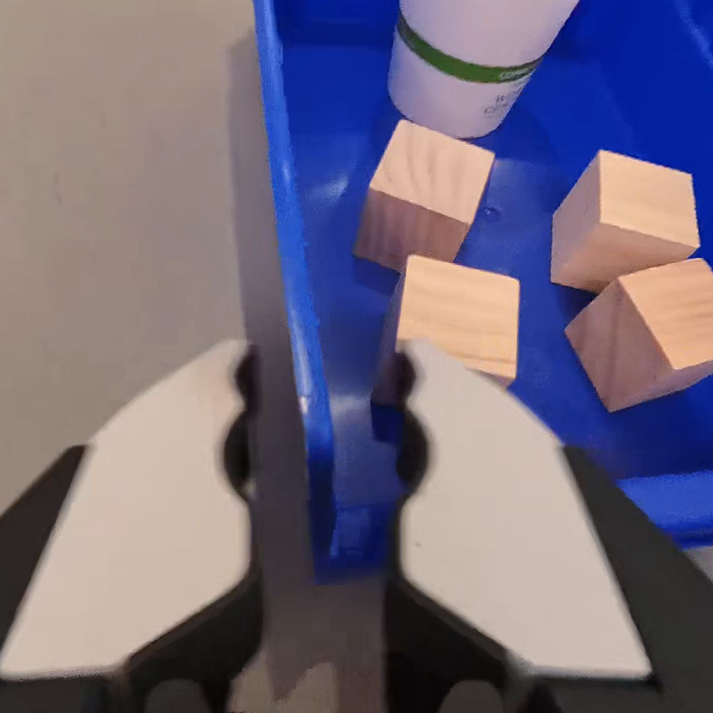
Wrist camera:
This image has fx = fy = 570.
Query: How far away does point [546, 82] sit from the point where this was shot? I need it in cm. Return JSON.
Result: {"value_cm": 31.7}
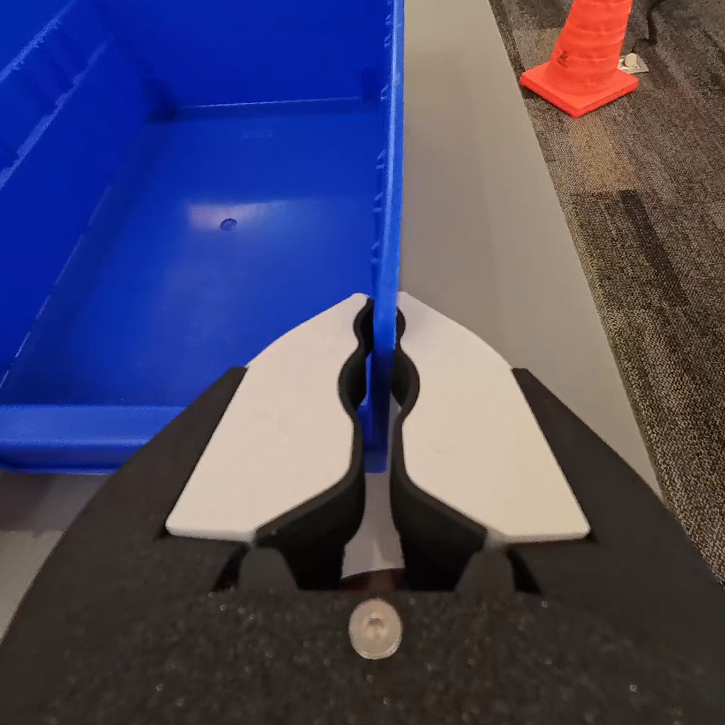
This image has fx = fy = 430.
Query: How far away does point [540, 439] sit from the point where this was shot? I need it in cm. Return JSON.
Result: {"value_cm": 7.8}
